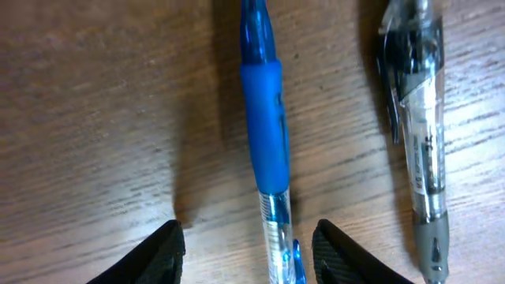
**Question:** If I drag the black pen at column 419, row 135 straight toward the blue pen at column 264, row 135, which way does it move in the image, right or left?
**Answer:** left

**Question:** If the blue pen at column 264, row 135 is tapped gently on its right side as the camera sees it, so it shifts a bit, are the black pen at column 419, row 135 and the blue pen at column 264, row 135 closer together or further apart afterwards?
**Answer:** further apart

